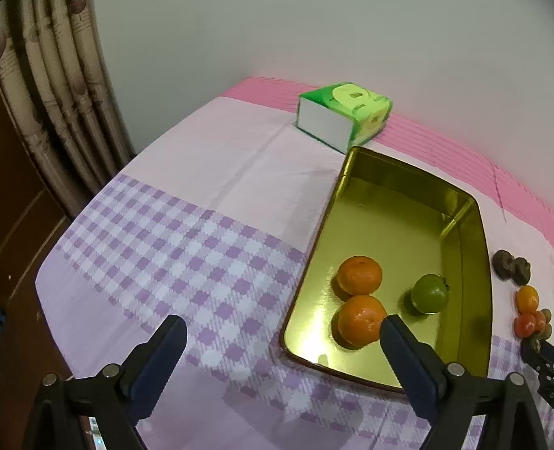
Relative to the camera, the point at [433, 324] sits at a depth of 19cm.
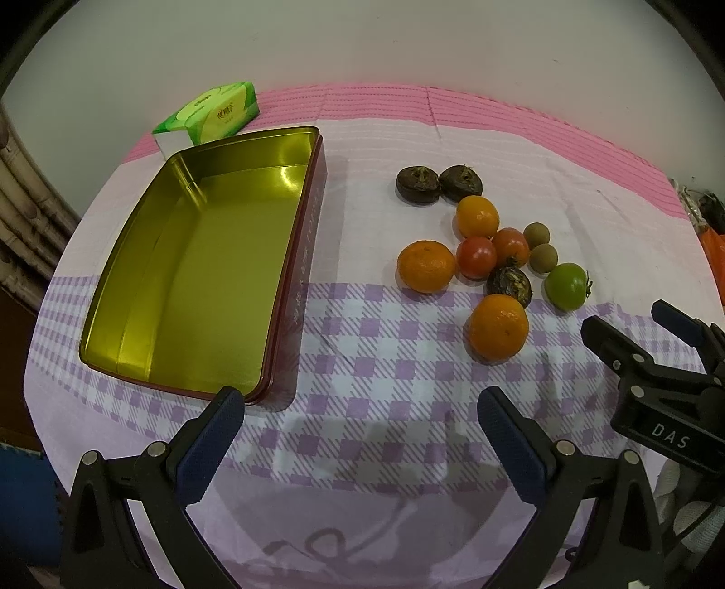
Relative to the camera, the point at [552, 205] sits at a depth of 23cm.
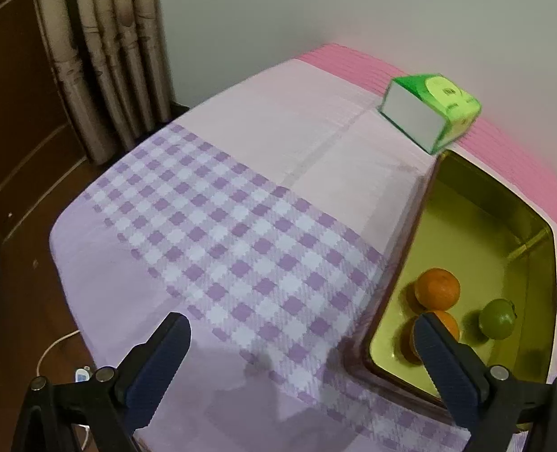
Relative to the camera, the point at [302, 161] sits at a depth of 28cm.
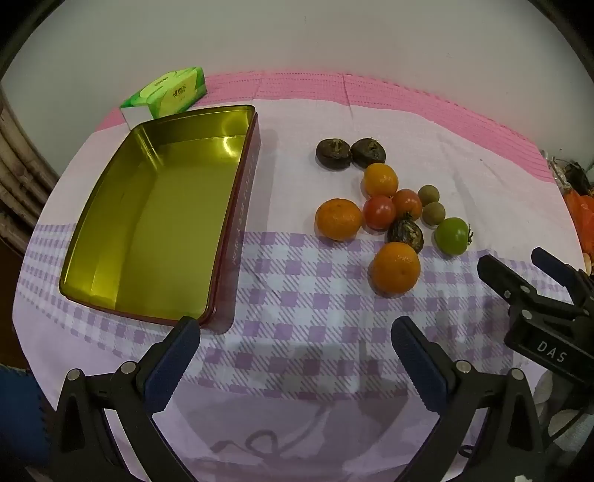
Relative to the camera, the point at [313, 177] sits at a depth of 23cm.
